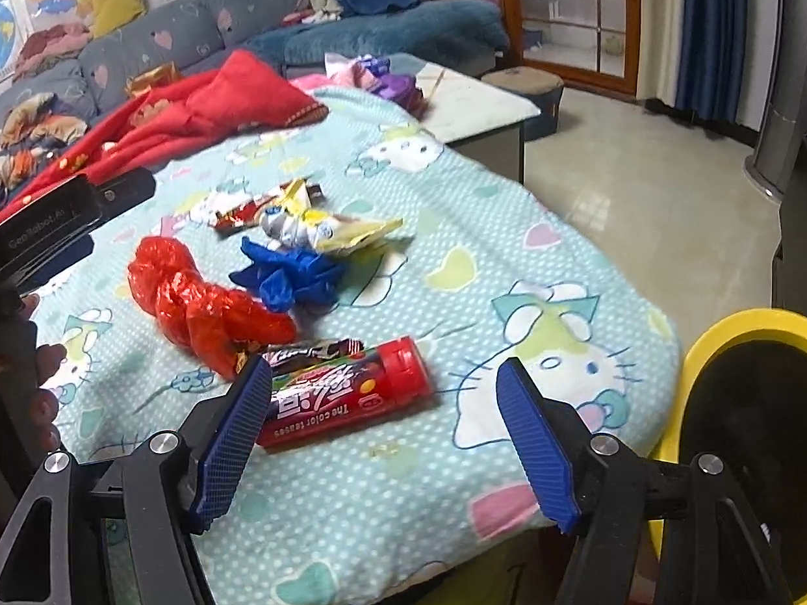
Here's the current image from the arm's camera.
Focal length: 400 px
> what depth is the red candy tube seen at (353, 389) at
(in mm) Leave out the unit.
182
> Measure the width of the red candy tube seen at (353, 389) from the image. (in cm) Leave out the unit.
3.4
